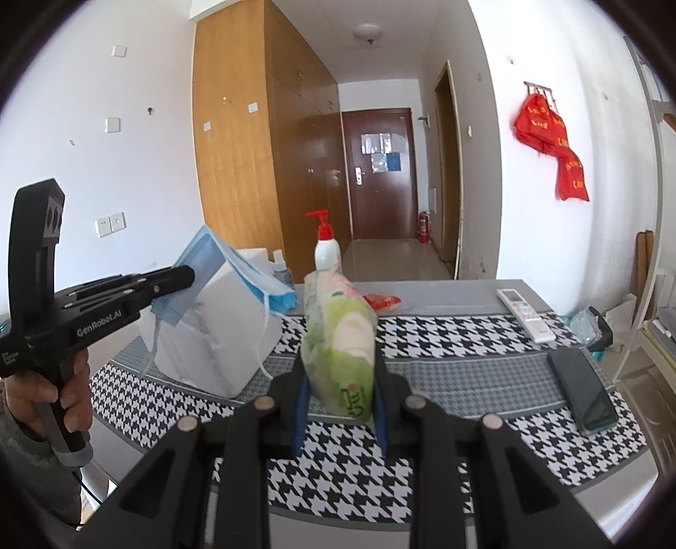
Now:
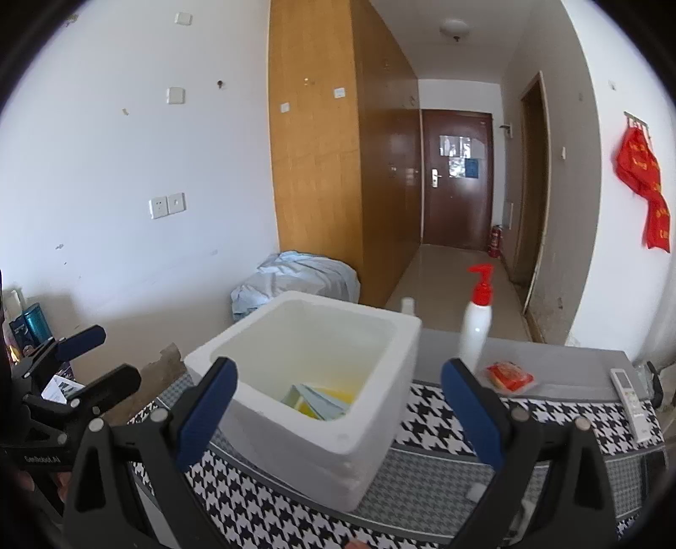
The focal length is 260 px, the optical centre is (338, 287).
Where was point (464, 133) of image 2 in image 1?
[384, 129]
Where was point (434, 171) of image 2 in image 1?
[357, 170]
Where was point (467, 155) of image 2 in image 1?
[388, 150]
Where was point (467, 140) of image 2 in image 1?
[387, 136]
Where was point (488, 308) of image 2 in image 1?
[333, 242]
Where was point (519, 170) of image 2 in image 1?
[437, 156]
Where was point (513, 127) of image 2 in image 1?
[430, 117]
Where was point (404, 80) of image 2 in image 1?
[321, 87]
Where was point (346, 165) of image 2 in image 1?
[261, 172]
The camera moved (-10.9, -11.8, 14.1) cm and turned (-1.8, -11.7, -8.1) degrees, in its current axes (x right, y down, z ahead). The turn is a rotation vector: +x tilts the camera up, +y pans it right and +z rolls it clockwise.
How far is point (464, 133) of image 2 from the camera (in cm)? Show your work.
In image 1: (384, 129)
Lens distortion: too large to triangulate
Estimated depth ≈ 283.3 cm
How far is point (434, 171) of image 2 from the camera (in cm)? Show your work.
In image 1: (357, 170)
Lens distortion: too large to triangulate
Estimated depth ≈ 326.4 cm
